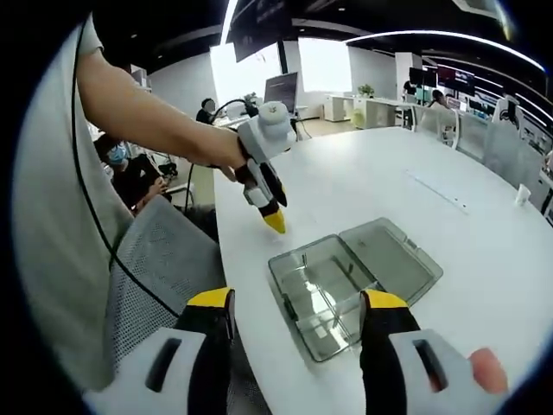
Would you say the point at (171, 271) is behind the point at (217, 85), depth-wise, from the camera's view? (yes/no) no
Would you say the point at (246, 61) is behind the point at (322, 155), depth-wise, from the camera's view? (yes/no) yes
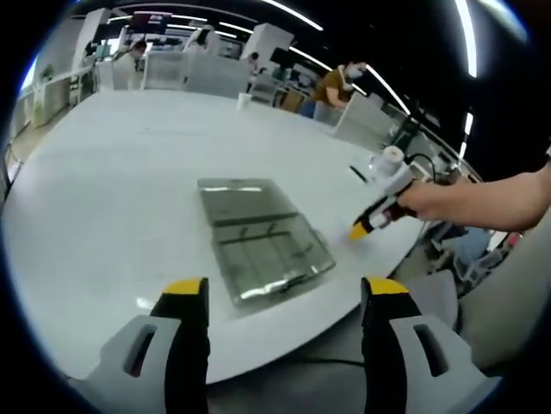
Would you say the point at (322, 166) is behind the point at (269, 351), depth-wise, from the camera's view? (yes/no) yes
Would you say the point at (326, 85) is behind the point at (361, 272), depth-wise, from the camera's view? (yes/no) yes
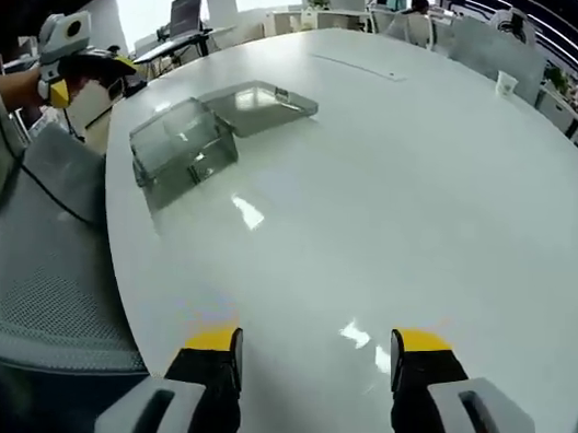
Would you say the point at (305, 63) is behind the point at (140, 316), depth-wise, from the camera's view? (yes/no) yes
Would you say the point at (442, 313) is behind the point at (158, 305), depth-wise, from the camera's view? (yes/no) no
